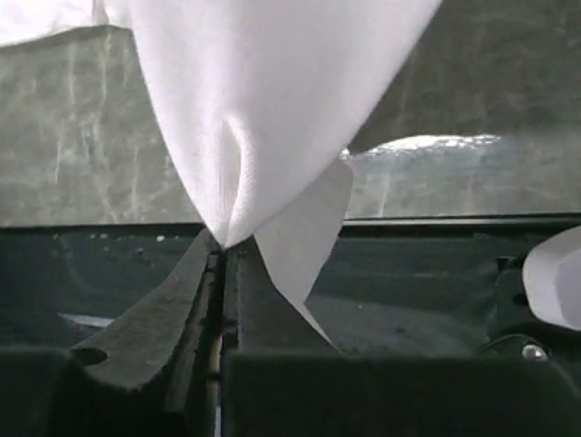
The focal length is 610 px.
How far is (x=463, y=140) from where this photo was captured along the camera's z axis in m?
0.262

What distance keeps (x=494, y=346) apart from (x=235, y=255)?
19.3 centimetres

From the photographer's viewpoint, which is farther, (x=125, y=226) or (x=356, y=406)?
(x=125, y=226)

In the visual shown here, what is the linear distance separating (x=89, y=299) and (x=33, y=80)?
0.514ft

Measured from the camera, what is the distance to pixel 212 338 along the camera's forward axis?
10.1 cm

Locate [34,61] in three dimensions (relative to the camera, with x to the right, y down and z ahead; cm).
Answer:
(-16.4, -10.0, 37.5)

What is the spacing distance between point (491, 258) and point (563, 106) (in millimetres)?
73

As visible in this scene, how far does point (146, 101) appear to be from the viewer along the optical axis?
340 millimetres

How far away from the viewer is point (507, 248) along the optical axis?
271mm

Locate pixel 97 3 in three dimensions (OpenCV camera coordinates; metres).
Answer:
(-0.107, -0.119, 0.324)

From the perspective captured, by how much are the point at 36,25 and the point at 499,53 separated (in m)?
0.269

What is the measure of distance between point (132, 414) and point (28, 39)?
14.79 inches

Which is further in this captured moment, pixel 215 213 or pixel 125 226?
pixel 125 226

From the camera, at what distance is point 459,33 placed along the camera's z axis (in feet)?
0.807

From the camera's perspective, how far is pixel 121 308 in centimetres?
41.5

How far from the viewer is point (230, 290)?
10.7cm

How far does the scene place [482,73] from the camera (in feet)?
0.813

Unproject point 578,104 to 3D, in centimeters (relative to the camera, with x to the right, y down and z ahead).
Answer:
(10.9, -4.3, 23.6)

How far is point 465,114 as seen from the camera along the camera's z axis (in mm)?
258

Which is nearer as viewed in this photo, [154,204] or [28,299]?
[154,204]

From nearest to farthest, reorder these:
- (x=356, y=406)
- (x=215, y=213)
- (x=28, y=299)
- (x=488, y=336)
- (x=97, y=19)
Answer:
(x=356, y=406) < (x=215, y=213) < (x=488, y=336) < (x=97, y=19) < (x=28, y=299)

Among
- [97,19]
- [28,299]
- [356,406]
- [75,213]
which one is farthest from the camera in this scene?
[28,299]

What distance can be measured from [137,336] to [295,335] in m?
0.022
